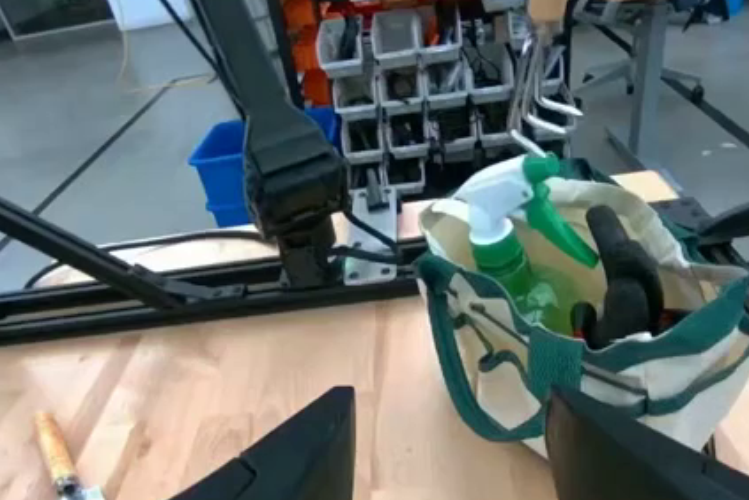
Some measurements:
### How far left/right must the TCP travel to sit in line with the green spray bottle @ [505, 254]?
right 5.8 centimetres

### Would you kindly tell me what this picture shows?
It shows a wooden work surface with a black metal frame, a wooden-handled tool at the left, an open bag of items at the right, and storage bins in the background, with dark gripper fingers at the bottom edge.

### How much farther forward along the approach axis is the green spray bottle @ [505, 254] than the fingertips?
about 24.7 centimetres

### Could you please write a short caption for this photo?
A canvas tote bag holding supplies sits on a wooden workbench in a workshop.

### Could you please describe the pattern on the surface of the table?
It has a light wood grain with joined strips of slightly different shades.

